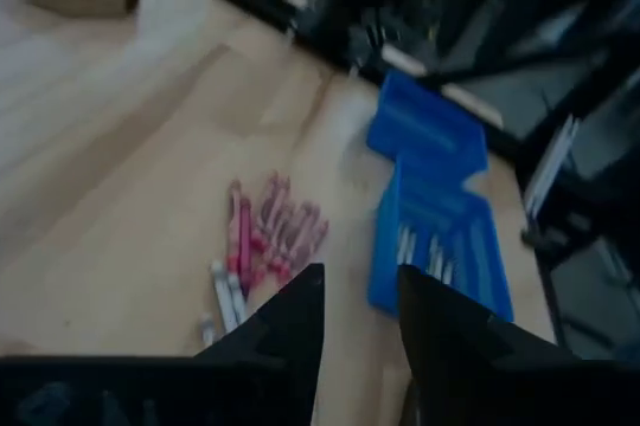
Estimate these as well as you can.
distance from fingertips to the pink crayon at (235, 191) (cm):
24.3
